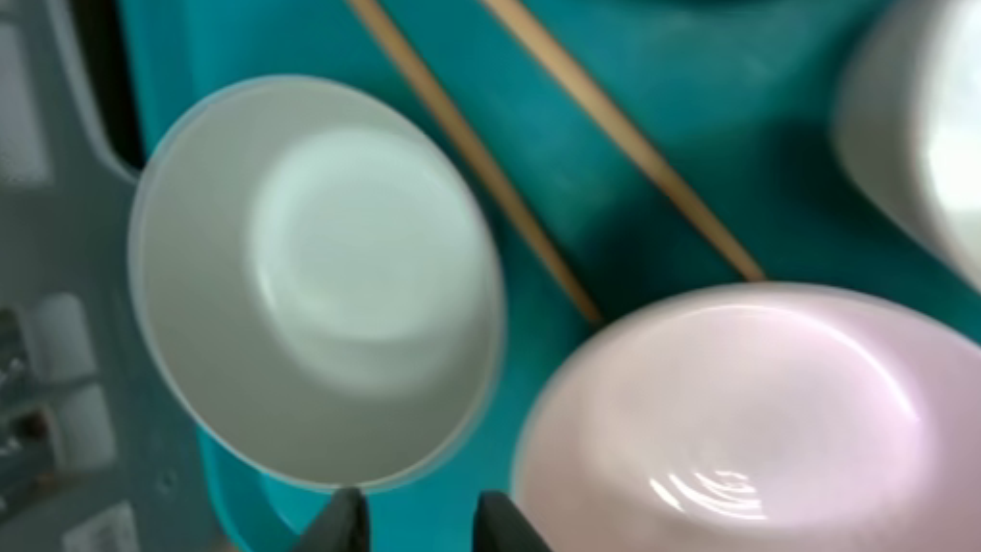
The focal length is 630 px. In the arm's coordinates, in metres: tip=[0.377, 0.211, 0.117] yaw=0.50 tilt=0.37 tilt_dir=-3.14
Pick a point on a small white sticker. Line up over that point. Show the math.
Small white sticker: at (100, 543)
Where the gripper would land: (537, 314)
Gap right in the picture: about -0.133 m
Gap up in the picture: about -0.076 m
Picture right, in the arm's axes = (cos(yaw), sin(yaw)) = (cos(0.50), sin(0.50)) = (0.878, 0.479)
Picture up, in the arm's axes = (-sin(yaw), cos(yaw)) = (-0.479, 0.878)
Move = gap right * picture right + gap up * picture up = -0.133 * (0.878, 0.479) + (-0.076) * (-0.479, 0.878) = (-0.080, -0.130) m
Goal = tip + move = (0.377, 0.211) + (-0.080, -0.130) = (0.297, 0.081) m
Length of the move = sqrt((-0.080)^2 + (-0.130)^2) = 0.153 m
Lined up already (within 0.02 m)? 0.153 >= 0.02, so no
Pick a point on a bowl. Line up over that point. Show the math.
Bowl: at (314, 268)
Where the gripper would land: (537, 314)
Gap right in the picture: about -0.080 m
Gap up in the picture: about 0.011 m
Picture right, in the arm's axes = (cos(yaw), sin(yaw)) = (cos(0.50), sin(0.50)) = (0.878, 0.479)
Picture up, in the arm's axes = (-sin(yaw), cos(yaw)) = (-0.479, 0.878)
Move = gap right * picture right + gap up * picture up = -0.080 * (0.878, 0.479) + 0.011 * (-0.479, 0.878) = (-0.076, -0.029) m
Goal = tip + move = (0.377, 0.211) + (-0.076, -0.029) = (0.301, 0.182) m
Length of the move = sqrt((-0.076)^2 + (-0.029)^2) = 0.081 m
Lined up already (within 0.02 m)? 0.081 >= 0.02, so no
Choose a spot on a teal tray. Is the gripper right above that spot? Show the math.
Teal tray: at (716, 64)
Where the gripper would land: (537, 314)
Gap right in the picture: about 0.045 m
Gap up in the picture: about 0.077 m
Picture right, in the arm's axes = (cos(yaw), sin(yaw)) = (cos(0.50), sin(0.50)) = (0.878, 0.479)
Picture up, in the arm's axes = (-sin(yaw), cos(yaw)) = (-0.479, 0.878)
Move = gap right * picture right + gap up * picture up = 0.045 * (0.878, 0.479) + 0.077 * (-0.479, 0.878) = (0.003, 0.089) m
Goal = tip + move = (0.377, 0.211) + (0.003, 0.089) = (0.380, 0.300) m
Length of the move = sqrt(0.003^2 + 0.089^2) = 0.089 m
Lined up (within 0.02 m)? 0.089 >= 0.02, so no
